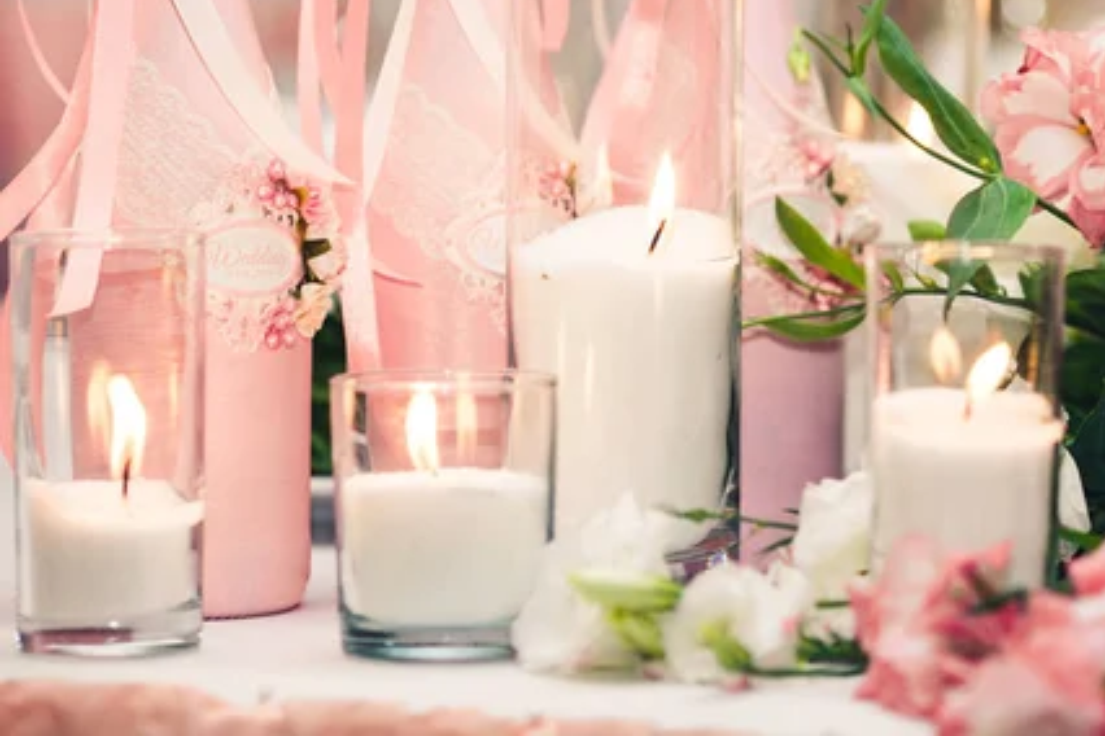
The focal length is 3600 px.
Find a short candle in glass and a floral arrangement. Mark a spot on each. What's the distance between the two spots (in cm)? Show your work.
Short candle in glass: at (110, 439), depth: about 122.8 cm
Floral arrangement: at (271, 257), depth: about 132.6 cm
Difference in the image plane: about 7.3 cm
Depth difference = 132.6 - 122.8 = 9.8 cm
Total distance = sqrt(difference in the image plane^2 + depth difference^2) = sqrt(7.3^2 + 9.8^2) = 12.2 cm
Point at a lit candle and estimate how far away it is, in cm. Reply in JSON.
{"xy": [631, 351], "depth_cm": 128.0}
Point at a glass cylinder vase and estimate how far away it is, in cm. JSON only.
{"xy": [629, 161], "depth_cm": 130.6}
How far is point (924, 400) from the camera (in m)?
1.184
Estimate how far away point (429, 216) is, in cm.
137.9
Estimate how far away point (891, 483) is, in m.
1.181
